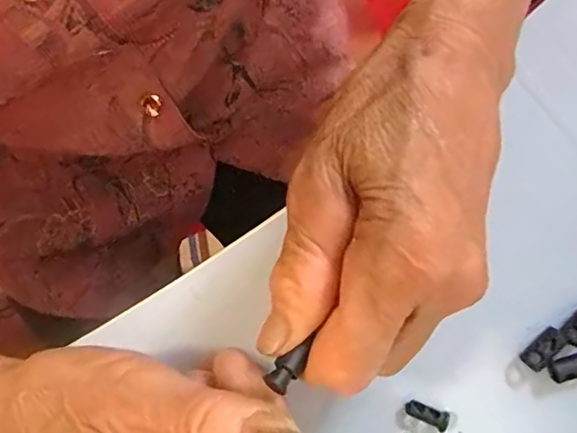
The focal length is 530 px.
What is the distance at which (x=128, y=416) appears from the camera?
0.153 meters

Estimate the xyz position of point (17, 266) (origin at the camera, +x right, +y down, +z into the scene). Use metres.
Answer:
(-0.199, 0.037, 0.375)

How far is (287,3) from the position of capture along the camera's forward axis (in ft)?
1.181

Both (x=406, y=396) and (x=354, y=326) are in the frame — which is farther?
(x=406, y=396)

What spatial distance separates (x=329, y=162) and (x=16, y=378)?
0.412 ft

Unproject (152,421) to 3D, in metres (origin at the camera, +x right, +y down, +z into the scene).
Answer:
(-0.039, 0.058, 0.150)

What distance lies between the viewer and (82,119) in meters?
0.296

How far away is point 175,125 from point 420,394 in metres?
0.198

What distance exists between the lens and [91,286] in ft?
1.305

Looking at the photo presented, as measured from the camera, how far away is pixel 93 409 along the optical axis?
15.8cm

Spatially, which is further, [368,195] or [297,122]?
[297,122]

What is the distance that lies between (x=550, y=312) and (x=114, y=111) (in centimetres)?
24.4

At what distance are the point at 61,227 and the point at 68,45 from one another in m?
0.196

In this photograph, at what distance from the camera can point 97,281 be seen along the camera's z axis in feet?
1.308

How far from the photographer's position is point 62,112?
0.955ft

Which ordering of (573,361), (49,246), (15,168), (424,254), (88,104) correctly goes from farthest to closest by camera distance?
(49,246) > (15,168) > (88,104) > (573,361) > (424,254)

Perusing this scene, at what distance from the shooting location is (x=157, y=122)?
12.14 inches

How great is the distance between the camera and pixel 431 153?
15.1 centimetres

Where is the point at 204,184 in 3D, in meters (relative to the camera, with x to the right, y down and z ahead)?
(-0.062, -0.024, 0.382)

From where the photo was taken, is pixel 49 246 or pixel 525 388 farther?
pixel 49 246

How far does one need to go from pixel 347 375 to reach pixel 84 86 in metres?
0.224

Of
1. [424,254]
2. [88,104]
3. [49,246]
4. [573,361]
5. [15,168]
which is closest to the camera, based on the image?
[424,254]

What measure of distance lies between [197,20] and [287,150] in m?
0.128
